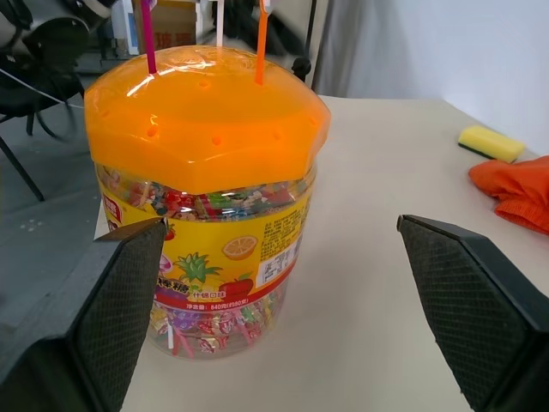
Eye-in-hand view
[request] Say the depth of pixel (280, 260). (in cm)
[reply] 19.4 cm from the camera.
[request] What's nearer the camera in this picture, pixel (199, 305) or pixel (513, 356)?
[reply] Going with pixel (513, 356).
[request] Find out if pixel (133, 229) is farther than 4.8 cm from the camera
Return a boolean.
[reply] True
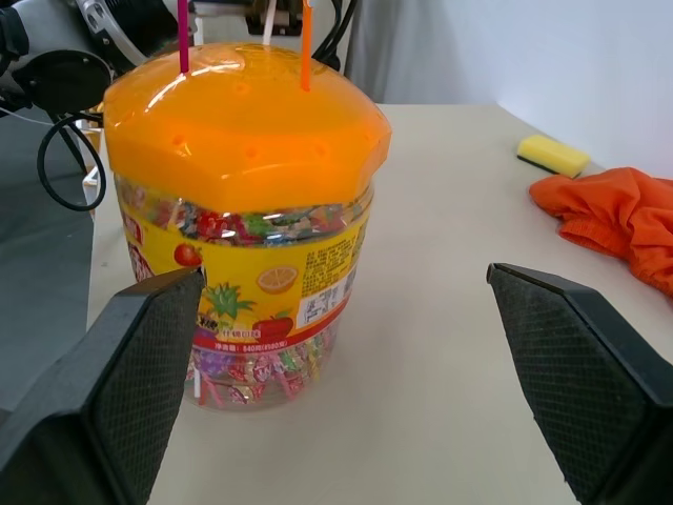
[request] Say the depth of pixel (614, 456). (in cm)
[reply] 6.1 cm from the camera.
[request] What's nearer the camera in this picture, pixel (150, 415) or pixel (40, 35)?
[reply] Going with pixel (150, 415).
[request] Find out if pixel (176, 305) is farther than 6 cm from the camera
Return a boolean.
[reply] True
